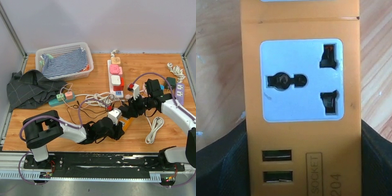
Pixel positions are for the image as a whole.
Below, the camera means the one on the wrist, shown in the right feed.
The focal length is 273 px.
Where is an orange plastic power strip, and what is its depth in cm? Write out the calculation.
Pixel: (249, 90)
Endpoints: (244, 102), (360, 100)
Size in the image = sqrt((360 - 244)**2 + (102 - 100)**2) = 116 px
True size ~ 4.8 cm
Distance = focal length * true size / size in the image = 273 * 4.8 / 116 = 11.3 cm
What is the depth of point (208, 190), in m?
0.07
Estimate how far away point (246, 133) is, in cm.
11.5
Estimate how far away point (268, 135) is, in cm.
11.3
